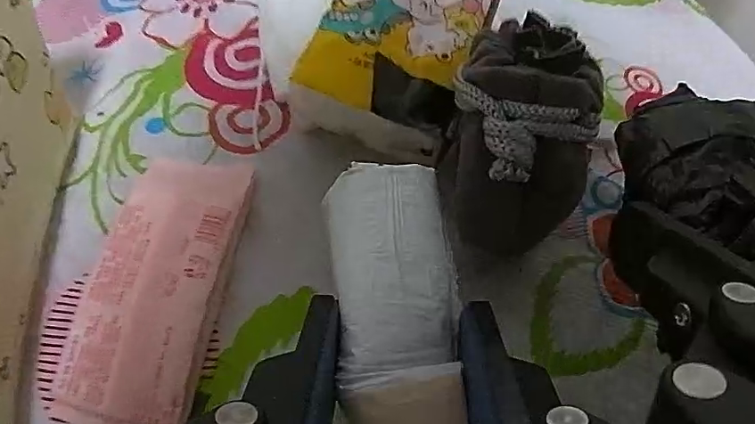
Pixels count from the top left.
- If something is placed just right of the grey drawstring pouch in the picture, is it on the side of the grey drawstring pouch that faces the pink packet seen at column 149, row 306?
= no
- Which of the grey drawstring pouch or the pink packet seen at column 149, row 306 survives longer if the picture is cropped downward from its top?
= the pink packet
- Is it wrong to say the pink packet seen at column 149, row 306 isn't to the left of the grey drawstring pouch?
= yes
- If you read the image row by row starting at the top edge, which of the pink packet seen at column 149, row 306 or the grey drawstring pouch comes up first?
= the grey drawstring pouch
